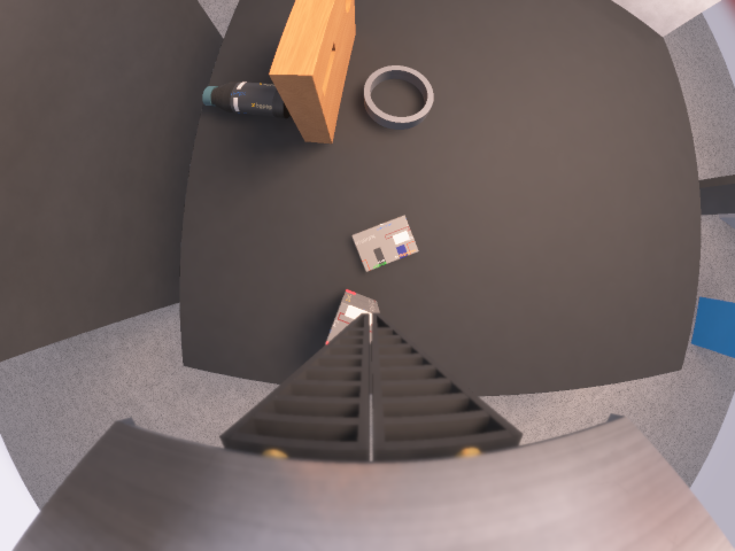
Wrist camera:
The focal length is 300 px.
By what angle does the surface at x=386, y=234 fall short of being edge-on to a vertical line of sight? Roughly 90 degrees
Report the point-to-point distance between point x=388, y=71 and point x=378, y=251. Roughly 24.7 centimeters
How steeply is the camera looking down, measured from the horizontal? Roughly 85 degrees
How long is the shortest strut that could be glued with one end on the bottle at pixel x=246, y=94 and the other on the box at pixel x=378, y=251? Roughly 18.0 centimeters
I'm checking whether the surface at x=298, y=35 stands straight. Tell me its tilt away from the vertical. Roughly 90 degrees
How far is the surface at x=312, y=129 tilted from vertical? Roughly 0 degrees
